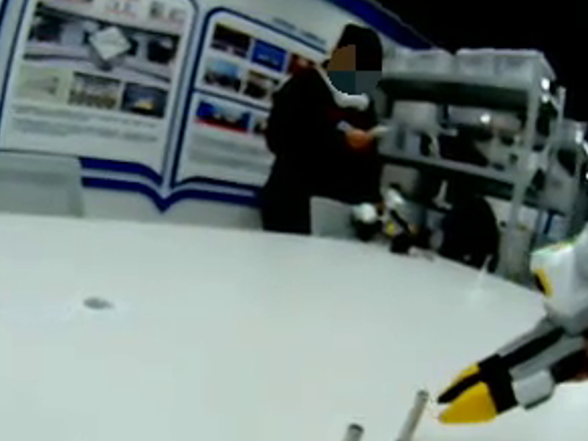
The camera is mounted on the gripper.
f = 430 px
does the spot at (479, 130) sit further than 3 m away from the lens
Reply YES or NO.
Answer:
YES.
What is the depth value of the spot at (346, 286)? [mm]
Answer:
909 mm.
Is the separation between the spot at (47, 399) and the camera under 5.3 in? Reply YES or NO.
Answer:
NO.
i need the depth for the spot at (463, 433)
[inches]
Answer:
15.2 in.
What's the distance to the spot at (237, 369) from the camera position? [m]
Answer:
0.435 m.
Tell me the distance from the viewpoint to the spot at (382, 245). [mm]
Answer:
1730 mm.
